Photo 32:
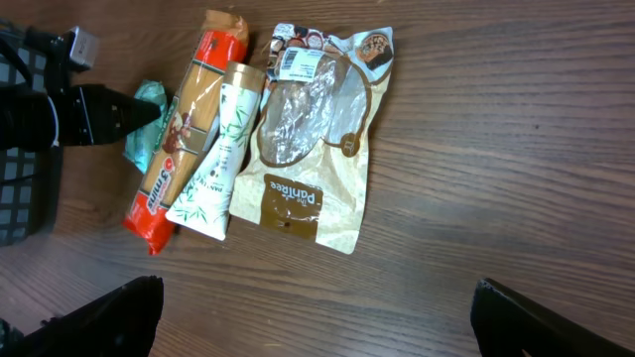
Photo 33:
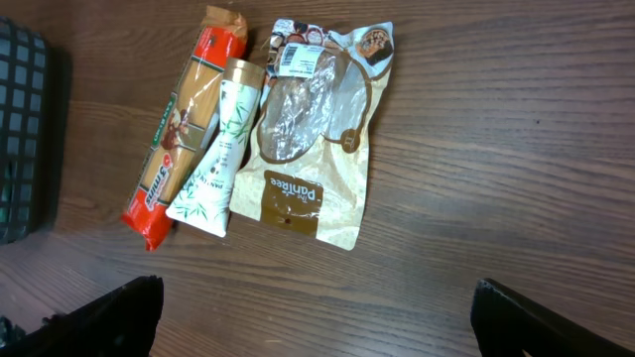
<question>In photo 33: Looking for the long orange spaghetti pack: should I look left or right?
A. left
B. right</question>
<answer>A. left</answer>
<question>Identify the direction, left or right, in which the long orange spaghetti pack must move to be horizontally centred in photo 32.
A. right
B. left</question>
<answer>A. right</answer>
